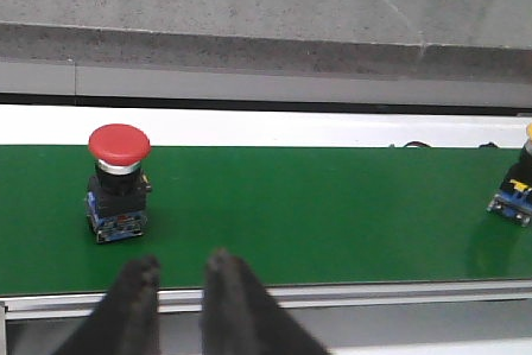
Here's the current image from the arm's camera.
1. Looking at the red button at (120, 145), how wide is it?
about 3.7 cm
